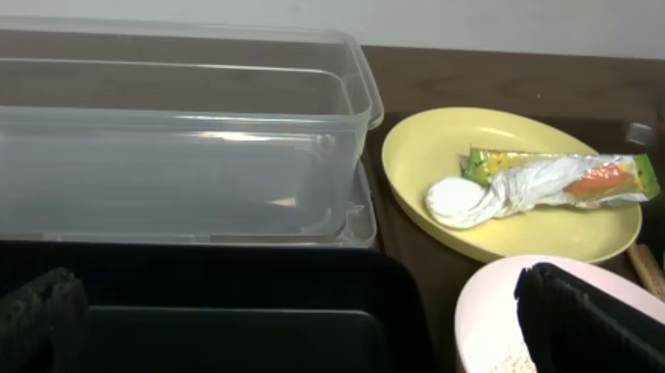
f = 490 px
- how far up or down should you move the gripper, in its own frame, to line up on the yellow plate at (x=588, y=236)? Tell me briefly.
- Go 6 inches down.
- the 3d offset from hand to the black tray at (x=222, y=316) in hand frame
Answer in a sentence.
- Move the gripper 2 inches to the left, 6 inches down and 5 inches forward.
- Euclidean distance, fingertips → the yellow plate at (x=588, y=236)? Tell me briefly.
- The fingertips are 13 inches from the yellow plate at (x=588, y=236).
